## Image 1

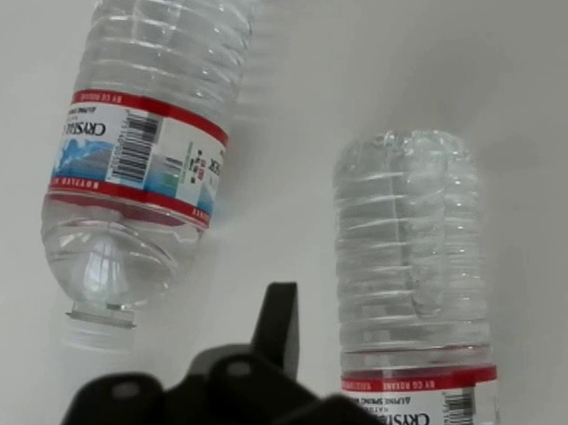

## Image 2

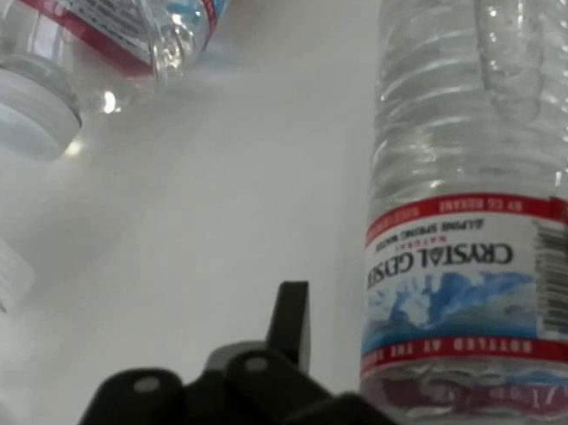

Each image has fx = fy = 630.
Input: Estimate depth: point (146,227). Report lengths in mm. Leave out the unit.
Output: 210
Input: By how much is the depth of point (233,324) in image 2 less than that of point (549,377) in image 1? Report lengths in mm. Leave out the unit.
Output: 92
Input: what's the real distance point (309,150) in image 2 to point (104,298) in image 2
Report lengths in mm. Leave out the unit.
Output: 83
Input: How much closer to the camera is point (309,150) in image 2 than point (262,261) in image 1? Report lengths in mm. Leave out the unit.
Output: 79
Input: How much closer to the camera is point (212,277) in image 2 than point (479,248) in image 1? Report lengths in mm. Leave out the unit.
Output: 53
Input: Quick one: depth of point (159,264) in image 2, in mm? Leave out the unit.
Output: 204
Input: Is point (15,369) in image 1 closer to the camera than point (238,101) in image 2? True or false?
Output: False
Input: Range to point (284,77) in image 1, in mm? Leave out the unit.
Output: 322
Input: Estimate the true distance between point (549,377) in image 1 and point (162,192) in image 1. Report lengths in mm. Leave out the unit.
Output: 197
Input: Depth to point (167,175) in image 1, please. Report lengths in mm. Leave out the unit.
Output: 255
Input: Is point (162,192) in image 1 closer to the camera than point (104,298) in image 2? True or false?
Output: False
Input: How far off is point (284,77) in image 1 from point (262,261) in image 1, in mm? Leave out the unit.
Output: 93
